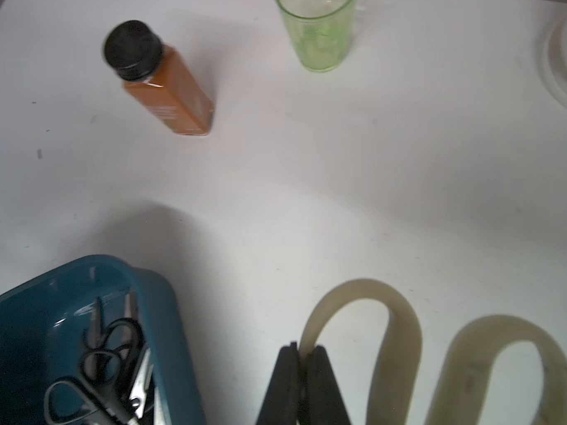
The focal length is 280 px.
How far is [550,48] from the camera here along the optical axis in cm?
25.8

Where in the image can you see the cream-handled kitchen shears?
(502, 363)

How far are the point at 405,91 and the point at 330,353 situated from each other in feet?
0.805

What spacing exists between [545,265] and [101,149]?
0.451 m

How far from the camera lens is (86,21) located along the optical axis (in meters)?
0.370

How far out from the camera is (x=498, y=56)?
26.6 centimetres

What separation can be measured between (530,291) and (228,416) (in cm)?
27.2

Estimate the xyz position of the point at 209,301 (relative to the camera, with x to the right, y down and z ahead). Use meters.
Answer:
(-0.069, 0.077, 0.267)

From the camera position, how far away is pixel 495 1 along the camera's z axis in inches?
10.94

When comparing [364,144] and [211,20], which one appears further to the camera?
[211,20]

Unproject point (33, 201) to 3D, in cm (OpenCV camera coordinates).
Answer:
(-27.9, -1.2, 32.5)

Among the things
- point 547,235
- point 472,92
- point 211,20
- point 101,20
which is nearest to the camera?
point 547,235

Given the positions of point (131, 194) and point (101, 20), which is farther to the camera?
point (101, 20)

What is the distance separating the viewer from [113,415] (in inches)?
9.07

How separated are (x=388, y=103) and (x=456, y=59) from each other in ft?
0.270

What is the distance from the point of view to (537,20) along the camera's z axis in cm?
26.7

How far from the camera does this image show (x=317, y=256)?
259 mm

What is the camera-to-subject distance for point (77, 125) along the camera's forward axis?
336mm
